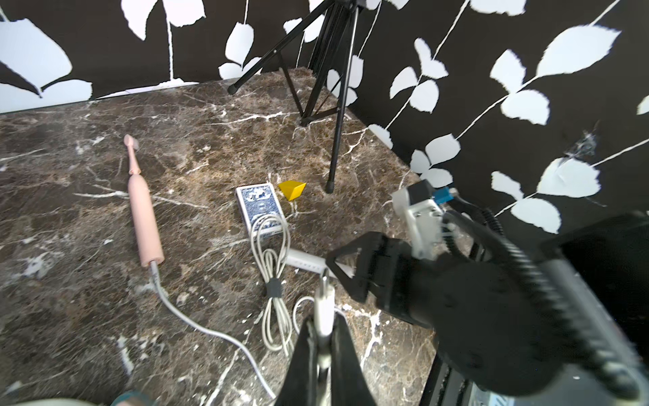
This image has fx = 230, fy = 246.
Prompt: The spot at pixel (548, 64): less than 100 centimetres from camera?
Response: Yes.

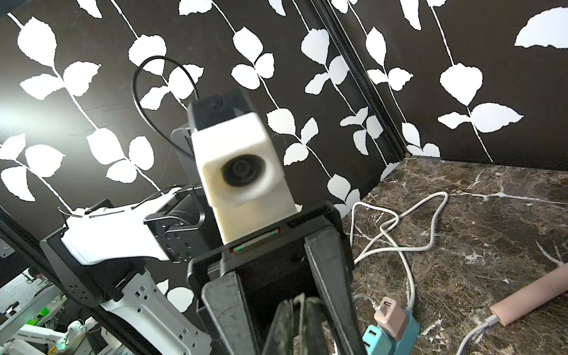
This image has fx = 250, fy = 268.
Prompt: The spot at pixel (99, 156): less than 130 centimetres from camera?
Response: Yes.

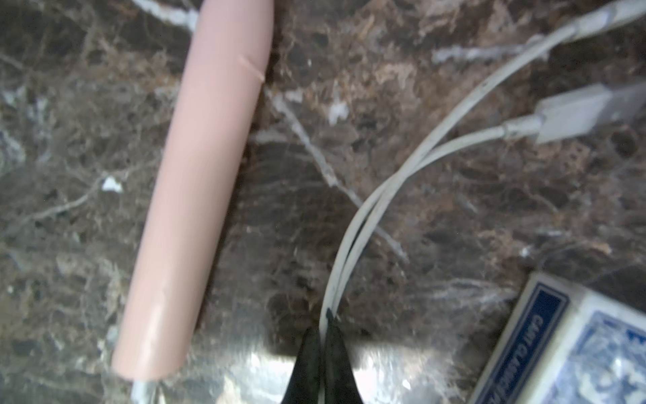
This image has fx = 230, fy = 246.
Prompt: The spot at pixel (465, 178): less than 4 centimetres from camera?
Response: No.

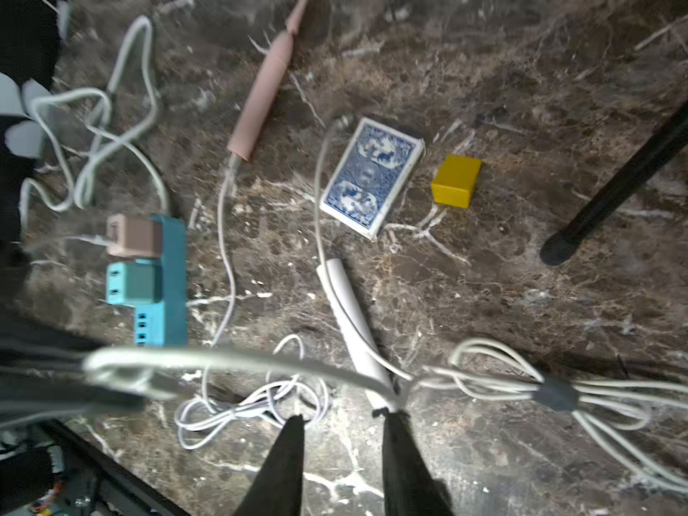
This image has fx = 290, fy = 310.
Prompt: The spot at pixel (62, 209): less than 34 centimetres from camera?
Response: No.

